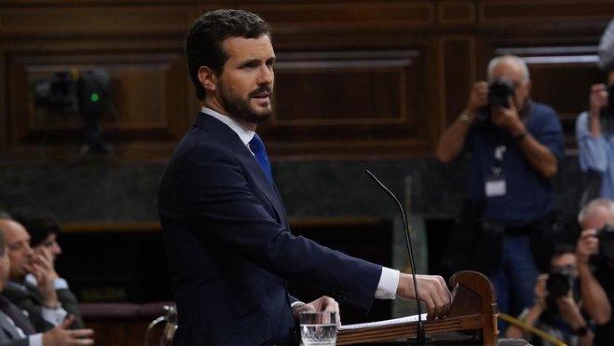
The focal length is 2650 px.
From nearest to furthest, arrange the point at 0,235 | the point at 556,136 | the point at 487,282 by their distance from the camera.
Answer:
the point at 487,282 < the point at 0,235 < the point at 556,136

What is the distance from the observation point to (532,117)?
12.2m

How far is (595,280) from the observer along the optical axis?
1055cm

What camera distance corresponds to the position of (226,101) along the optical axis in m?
5.43

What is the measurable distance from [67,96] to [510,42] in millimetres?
2317

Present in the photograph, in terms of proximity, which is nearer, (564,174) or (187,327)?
(187,327)

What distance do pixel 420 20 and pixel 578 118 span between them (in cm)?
161

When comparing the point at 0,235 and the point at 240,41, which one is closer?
the point at 240,41

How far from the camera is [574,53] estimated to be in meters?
13.8

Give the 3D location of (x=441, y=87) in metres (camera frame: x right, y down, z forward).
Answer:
(0.70, -0.44, 13.80)

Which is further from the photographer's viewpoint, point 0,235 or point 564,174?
point 564,174

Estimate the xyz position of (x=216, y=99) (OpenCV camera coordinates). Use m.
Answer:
(-0.19, -0.15, 5.50)

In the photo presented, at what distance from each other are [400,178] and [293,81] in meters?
0.79

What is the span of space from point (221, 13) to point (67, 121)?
8.62m

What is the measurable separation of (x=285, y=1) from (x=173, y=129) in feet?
2.95

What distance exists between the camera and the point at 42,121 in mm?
13945

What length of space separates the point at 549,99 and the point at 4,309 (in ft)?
15.5

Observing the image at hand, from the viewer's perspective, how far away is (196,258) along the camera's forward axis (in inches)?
206

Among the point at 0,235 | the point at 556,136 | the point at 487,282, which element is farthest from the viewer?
the point at 556,136

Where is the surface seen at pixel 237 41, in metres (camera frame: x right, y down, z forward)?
(-0.14, -0.27, 5.39)

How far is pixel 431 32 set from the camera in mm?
13797

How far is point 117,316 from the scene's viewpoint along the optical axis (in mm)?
12914

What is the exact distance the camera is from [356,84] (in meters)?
13.9
